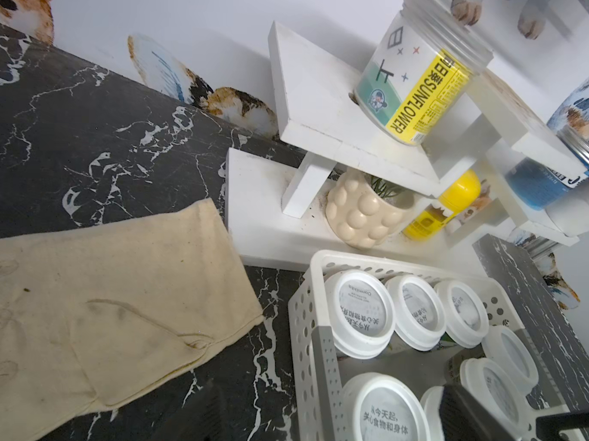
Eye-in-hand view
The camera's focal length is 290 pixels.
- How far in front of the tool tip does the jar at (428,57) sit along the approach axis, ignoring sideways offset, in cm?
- 18.8 centimetres
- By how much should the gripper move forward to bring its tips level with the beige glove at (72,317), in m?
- 0.085 metres
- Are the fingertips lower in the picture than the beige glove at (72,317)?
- yes
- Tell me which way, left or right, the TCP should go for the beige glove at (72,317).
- left
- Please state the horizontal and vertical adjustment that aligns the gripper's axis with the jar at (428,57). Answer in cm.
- right by 6.9 centimetres, up by 10.3 centimetres
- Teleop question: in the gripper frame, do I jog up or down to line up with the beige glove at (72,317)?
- down
